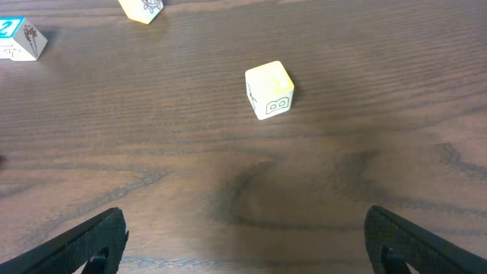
To point right at the block near (268, 80), I need to shift 2 cm right and 3 cm up.
To point right at the cube near (142, 14), I need to shift 11 cm left and 8 cm up.
